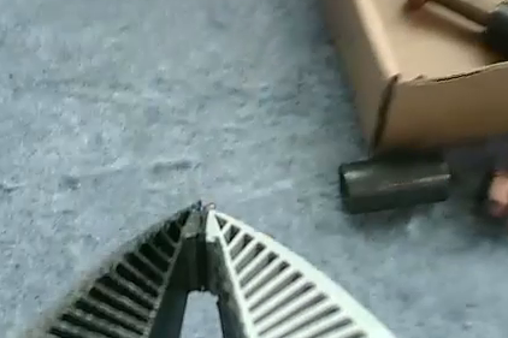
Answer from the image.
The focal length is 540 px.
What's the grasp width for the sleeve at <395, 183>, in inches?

0.7 inches.

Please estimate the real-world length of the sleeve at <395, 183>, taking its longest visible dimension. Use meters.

0.037 meters.

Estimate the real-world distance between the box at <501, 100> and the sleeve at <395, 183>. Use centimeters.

4.4 centimeters.

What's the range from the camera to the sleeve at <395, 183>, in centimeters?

18.4 centimeters.

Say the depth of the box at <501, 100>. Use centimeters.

18.0 centimeters.

